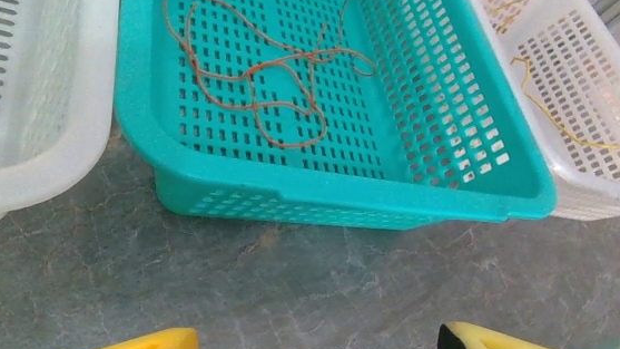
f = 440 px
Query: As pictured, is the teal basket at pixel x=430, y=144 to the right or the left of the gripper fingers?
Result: right
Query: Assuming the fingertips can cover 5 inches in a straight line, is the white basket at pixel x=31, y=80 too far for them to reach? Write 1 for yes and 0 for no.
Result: 1
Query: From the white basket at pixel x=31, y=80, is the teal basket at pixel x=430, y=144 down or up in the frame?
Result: down
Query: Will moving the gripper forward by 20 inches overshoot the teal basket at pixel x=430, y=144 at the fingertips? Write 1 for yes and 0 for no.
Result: 1
